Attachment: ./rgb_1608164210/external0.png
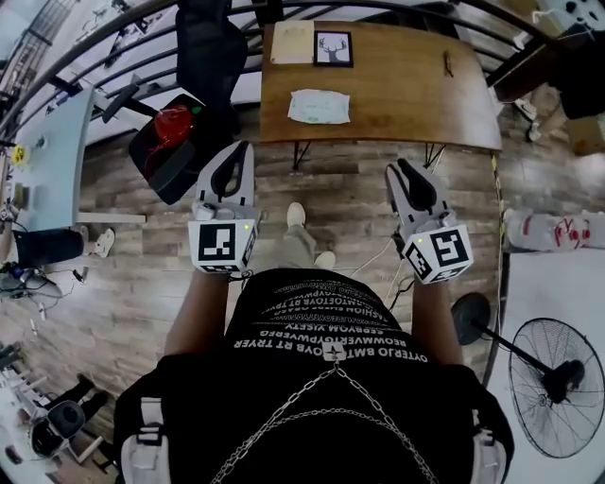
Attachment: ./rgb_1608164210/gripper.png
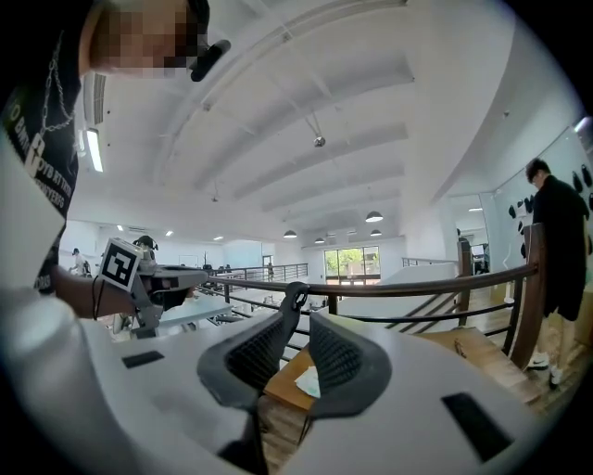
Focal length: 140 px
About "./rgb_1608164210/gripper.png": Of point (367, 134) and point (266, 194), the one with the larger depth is point (266, 194).
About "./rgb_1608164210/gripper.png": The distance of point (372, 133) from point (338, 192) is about 8 ft.
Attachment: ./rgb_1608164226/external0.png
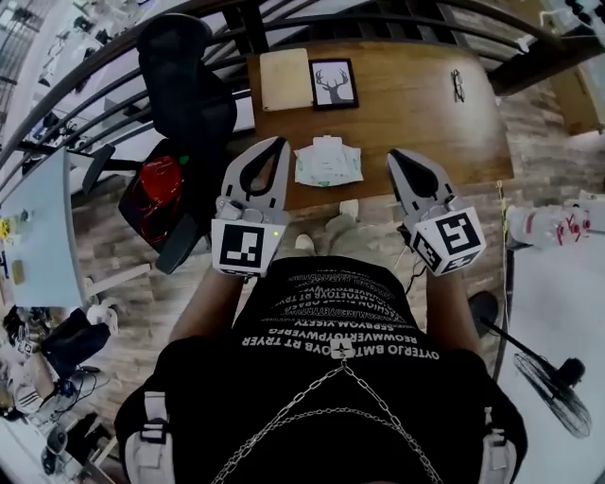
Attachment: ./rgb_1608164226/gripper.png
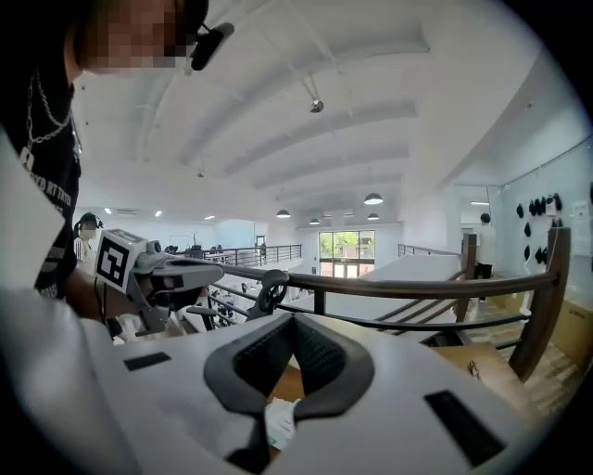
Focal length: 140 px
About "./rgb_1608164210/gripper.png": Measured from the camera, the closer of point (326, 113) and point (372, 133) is point (326, 113).
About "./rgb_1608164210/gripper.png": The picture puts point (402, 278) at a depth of 6 ft.
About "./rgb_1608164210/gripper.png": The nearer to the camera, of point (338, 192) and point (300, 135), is point (300, 135).
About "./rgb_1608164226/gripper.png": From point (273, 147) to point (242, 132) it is 3 ft.
